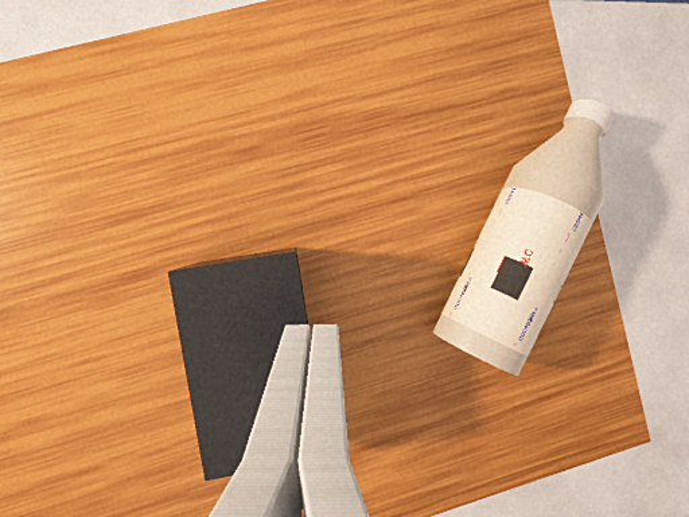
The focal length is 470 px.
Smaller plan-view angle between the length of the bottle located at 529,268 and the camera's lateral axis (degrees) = 64
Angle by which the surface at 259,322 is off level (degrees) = 0
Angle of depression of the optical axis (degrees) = 83
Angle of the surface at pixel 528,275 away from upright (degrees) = 81
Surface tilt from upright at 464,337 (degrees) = 47
